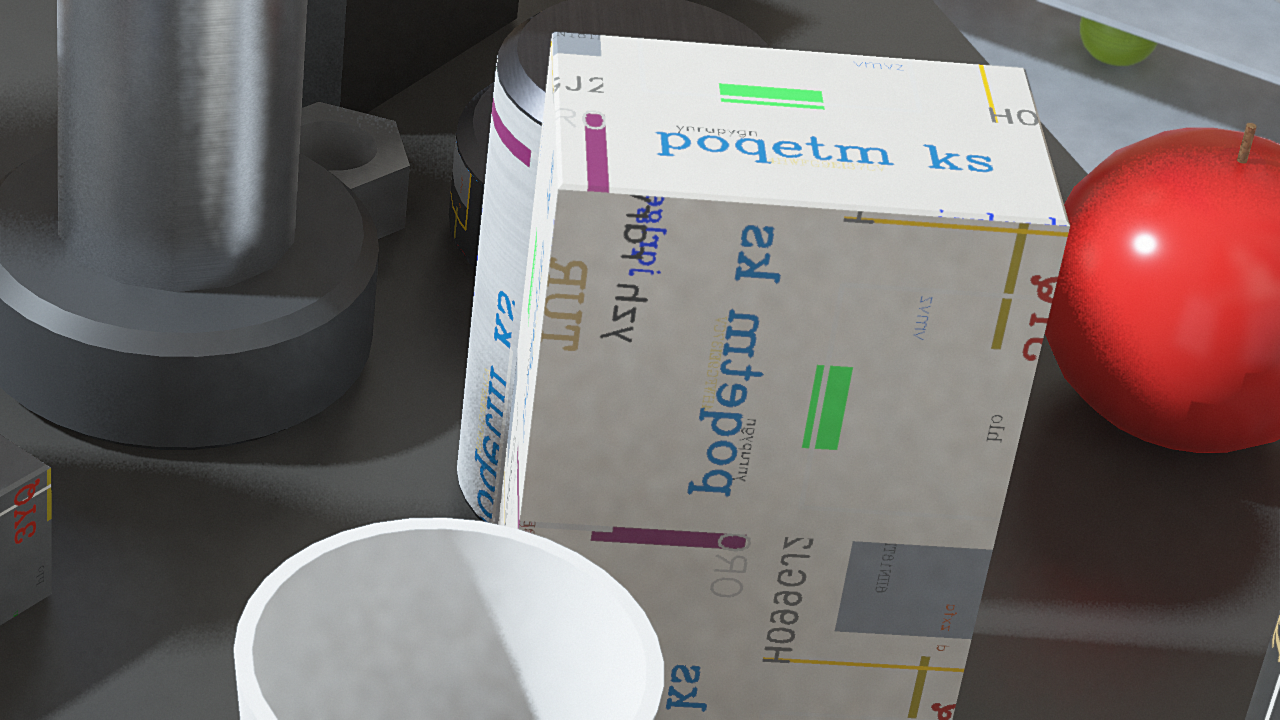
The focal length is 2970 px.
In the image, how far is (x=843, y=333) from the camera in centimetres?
57.0

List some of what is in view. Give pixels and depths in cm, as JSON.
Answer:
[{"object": "box", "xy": [783, 359], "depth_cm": 57.4}]

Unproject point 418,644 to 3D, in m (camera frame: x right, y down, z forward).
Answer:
(-0.041, 0.053, 0.549)

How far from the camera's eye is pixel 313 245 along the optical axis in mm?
730

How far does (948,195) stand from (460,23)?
0.337 metres

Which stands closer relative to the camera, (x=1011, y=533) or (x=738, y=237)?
(x=738, y=237)

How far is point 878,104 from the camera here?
1.917ft

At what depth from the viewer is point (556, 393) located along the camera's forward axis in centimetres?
57.6

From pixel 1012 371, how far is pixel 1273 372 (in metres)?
0.161

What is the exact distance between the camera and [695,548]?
0.601 meters

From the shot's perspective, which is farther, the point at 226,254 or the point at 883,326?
the point at 226,254

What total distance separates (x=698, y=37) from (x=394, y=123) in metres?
0.168

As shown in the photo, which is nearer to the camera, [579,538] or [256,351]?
[579,538]

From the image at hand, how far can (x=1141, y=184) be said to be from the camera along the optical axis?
72.7 cm

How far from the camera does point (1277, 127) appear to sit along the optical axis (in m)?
2.382

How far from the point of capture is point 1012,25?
2469 millimetres

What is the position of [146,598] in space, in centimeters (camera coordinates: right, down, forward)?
(-11.2, 5.4, 67.1)
